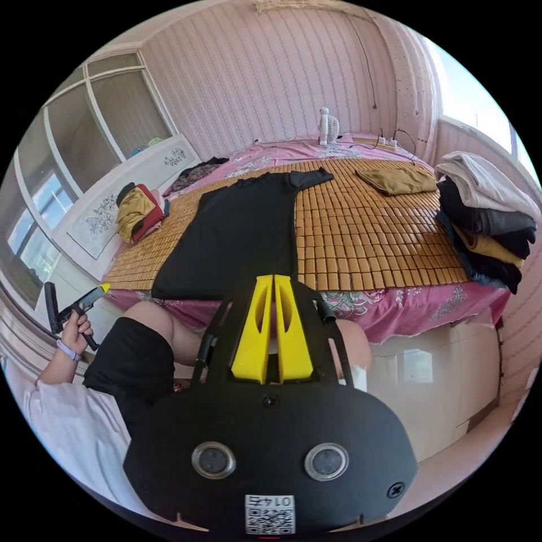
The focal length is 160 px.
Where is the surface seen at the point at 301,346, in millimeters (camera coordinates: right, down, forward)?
(13, 31, 68)

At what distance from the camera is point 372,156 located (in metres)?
0.77

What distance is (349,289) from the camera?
1.087 ft

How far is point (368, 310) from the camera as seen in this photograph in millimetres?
338

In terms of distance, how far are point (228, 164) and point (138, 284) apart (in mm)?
1435

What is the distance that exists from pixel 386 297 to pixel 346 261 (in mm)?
132

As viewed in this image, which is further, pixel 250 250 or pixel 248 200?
pixel 248 200

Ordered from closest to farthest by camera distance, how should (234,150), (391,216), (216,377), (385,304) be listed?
(216,377) < (385,304) < (391,216) < (234,150)

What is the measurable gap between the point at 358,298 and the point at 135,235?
1.23 m

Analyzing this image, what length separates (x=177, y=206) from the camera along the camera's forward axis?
98.1 centimetres

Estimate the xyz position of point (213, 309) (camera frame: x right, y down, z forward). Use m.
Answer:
(-0.180, 0.096, 0.457)

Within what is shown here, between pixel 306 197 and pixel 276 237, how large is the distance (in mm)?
247

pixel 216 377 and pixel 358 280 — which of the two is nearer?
pixel 216 377

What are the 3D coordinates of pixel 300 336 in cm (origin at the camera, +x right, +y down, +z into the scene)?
(1.3, 2.8, 7.2)

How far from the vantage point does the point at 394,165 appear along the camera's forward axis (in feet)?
2.08

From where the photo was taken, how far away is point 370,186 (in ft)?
1.76

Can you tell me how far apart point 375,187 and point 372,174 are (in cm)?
11.4

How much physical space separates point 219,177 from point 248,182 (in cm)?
50.2

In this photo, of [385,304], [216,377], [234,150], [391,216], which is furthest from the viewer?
[234,150]

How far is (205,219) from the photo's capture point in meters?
0.67

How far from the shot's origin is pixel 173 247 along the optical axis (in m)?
0.63

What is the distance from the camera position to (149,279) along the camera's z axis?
559 millimetres

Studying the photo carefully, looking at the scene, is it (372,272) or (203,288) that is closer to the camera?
(372,272)
